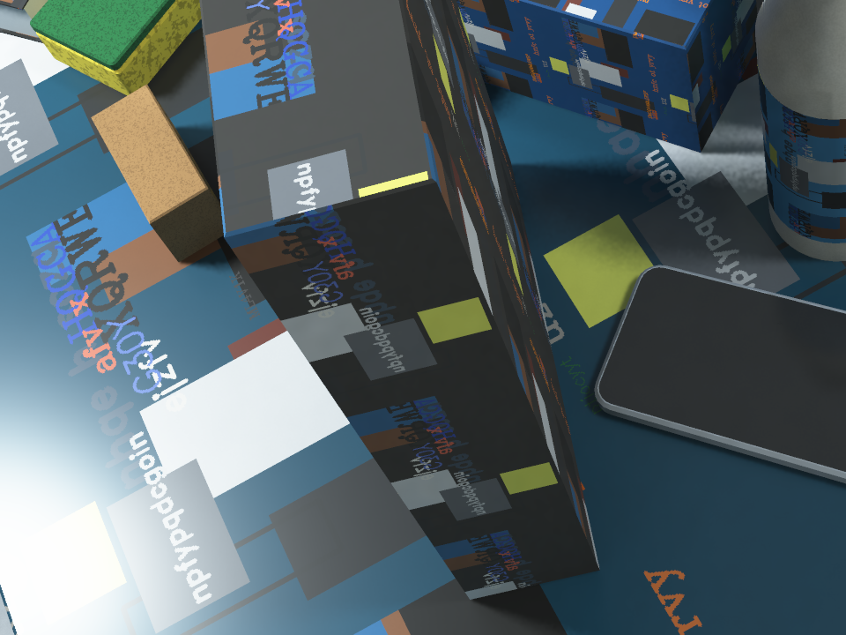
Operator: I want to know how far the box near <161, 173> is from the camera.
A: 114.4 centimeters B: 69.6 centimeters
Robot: B: 69.6 centimeters
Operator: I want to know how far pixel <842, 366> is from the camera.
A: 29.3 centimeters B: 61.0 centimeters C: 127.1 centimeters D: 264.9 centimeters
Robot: B: 61.0 centimeters
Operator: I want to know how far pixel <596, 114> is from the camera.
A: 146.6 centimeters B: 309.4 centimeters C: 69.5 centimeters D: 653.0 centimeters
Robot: C: 69.5 centimeters
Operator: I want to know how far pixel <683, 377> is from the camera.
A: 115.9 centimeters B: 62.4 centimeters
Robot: B: 62.4 centimeters
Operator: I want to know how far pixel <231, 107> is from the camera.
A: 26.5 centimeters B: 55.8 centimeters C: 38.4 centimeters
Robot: C: 38.4 centimeters
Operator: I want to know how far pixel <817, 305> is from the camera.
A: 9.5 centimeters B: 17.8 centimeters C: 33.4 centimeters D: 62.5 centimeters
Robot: D: 62.5 centimeters
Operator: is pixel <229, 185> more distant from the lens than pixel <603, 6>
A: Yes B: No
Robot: B: No
